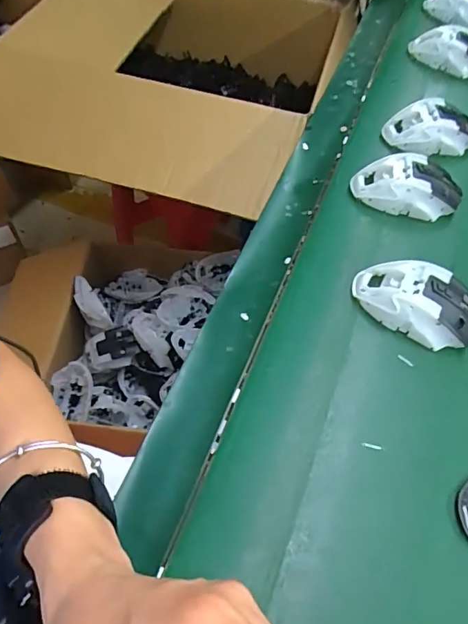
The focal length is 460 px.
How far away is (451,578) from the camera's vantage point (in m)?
0.309

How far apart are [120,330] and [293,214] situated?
1.388 feet

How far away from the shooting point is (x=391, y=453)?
0.355 meters

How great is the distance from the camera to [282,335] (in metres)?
0.411

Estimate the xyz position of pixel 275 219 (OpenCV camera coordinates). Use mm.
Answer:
(44, -95, 480)

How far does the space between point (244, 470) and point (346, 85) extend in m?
0.516

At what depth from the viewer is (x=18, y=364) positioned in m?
0.331

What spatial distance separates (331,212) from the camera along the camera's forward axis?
49.3 centimetres

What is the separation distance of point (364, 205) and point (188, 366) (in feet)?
0.889

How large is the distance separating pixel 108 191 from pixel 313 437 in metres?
1.219

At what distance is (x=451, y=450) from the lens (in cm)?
35.8

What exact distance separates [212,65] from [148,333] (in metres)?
0.609

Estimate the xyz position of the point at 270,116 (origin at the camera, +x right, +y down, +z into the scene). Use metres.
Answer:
(0.054, -0.282, 0.673)

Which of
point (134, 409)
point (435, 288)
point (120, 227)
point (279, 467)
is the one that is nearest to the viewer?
point (279, 467)

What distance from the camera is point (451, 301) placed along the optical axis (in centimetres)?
39.9

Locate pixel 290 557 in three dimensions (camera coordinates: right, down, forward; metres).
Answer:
(0.039, 0.169, 0.311)

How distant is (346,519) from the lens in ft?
1.066

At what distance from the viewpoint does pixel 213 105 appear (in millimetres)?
736

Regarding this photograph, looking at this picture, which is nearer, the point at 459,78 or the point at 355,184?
the point at 355,184

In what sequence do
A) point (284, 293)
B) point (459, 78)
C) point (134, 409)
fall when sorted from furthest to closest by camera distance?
1. point (134, 409)
2. point (459, 78)
3. point (284, 293)

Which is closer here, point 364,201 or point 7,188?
point 364,201

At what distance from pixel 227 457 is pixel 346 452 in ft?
0.304

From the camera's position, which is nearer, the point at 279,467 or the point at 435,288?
the point at 279,467
